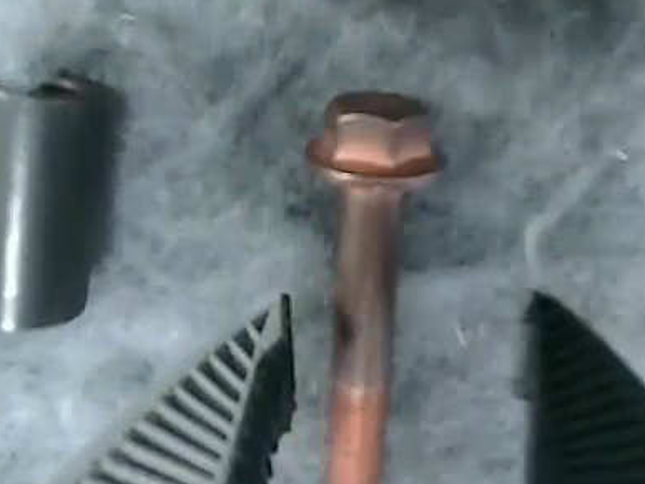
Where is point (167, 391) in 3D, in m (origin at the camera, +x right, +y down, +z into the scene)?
(-0.021, 0.021, 0.106)

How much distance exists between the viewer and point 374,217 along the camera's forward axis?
0.369 feet

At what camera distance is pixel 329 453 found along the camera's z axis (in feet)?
0.441

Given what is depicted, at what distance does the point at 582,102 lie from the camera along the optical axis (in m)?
0.113

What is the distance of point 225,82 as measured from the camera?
11.4 centimetres

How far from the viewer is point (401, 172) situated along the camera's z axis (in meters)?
0.108

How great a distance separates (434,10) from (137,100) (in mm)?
46

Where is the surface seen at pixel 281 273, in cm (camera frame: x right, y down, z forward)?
(-0.7, 0.5, 12.5)

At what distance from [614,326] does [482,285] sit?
0.98 inches

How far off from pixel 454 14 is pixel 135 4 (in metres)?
0.046

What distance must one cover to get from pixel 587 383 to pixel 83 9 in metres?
0.090

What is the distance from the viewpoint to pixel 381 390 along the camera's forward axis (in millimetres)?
125

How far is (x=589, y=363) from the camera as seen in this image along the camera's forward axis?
11.0cm

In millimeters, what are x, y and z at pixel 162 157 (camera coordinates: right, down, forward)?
(-25, -13, 117)

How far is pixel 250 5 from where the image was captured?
10.9 centimetres

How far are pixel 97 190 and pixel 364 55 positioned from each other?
45 millimetres

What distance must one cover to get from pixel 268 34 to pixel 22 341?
6.7cm

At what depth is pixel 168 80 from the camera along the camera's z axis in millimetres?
114
